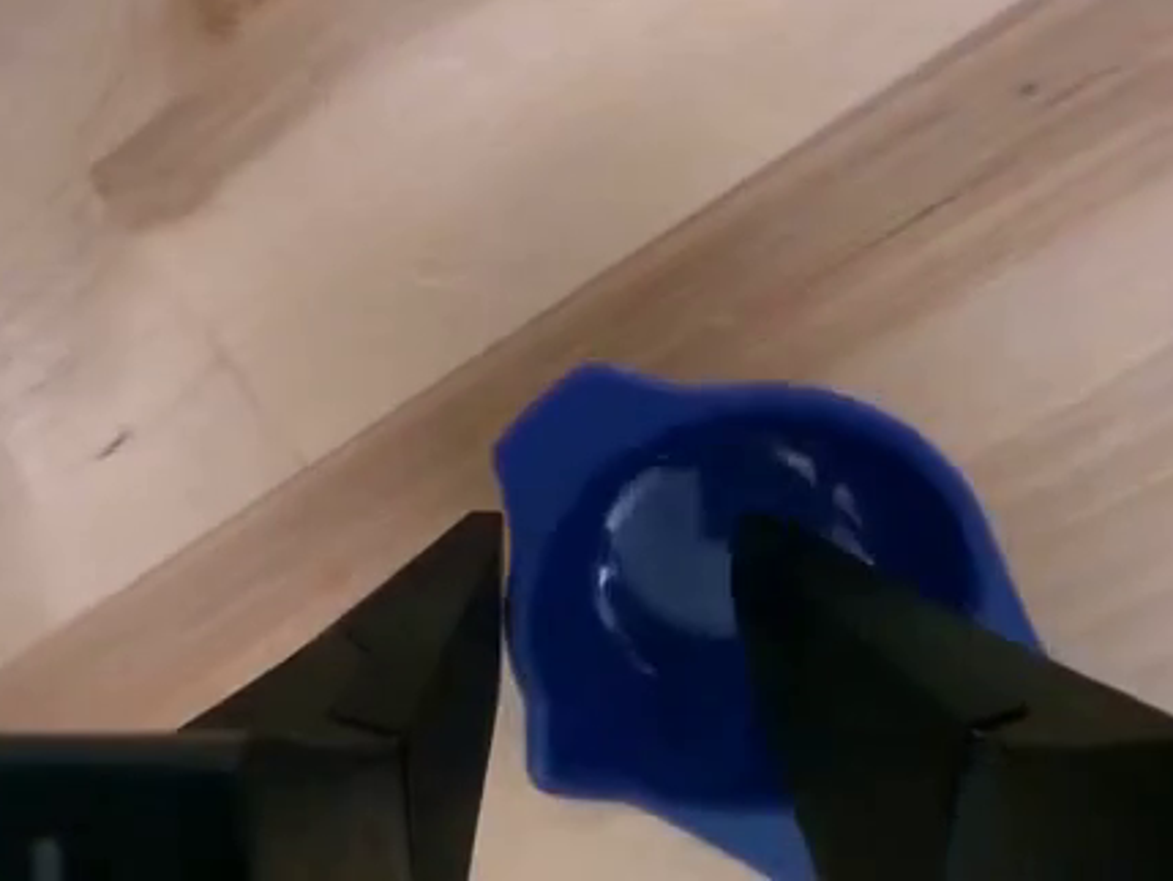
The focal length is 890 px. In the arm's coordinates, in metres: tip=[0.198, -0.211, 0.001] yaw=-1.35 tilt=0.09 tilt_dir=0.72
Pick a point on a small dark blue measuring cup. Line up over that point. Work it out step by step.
Small dark blue measuring cup: at (669, 598)
Where the gripper would land: (615, 553)
Gap right in the picture ~ 0.007 m
Gap up in the picture ~ -0.005 m
Picture right, in the arm's axes = (cos(yaw), sin(yaw)) = (cos(-1.35), sin(-1.35)) = (0.219, -0.976)
Picture up, in the arm's axes = (-sin(yaw), cos(yaw)) = (0.976, 0.219)
Move = gap right * picture right + gap up * picture up = 0.007 * (0.219, -0.976) + (-0.005) * (0.976, 0.219) = (-0.003, -0.008) m
New position = tip + move = (0.198, -0.211) + (-0.003, -0.008) = (0.195, -0.219) m
Length of the move = sqrt((-0.003)**2 + (-0.008)**2) = 0.009 m
Lined up already (within 0.02 m)? 0.009 < 0.02, so yes
